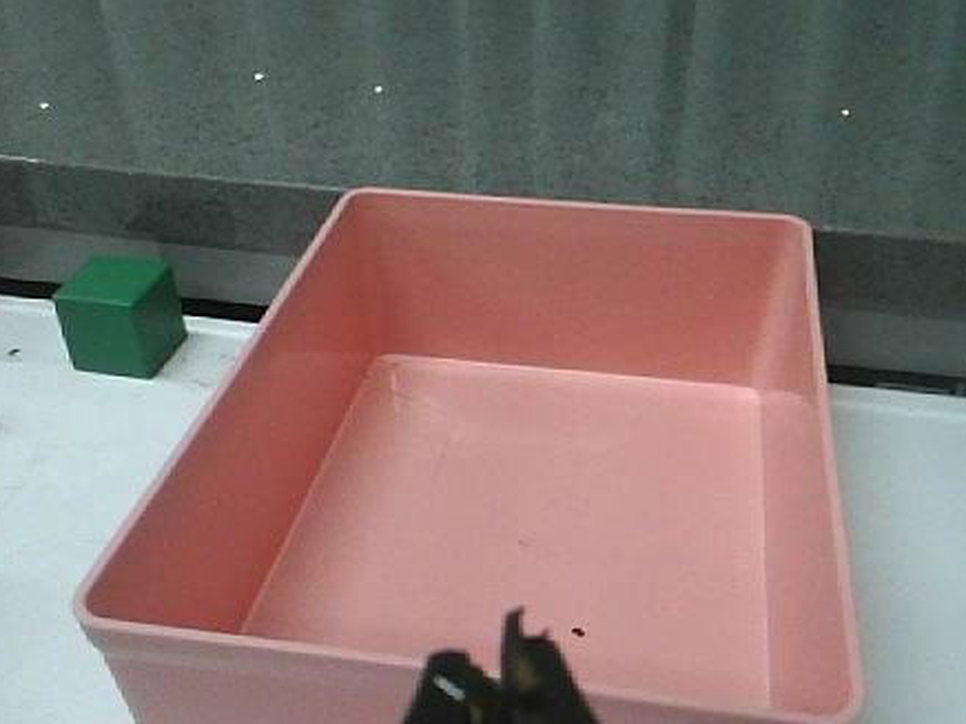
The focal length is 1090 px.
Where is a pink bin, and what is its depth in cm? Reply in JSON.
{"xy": [495, 404], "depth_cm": 58.5}
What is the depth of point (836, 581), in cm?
34.7
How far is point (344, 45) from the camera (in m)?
0.744
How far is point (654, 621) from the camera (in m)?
0.462
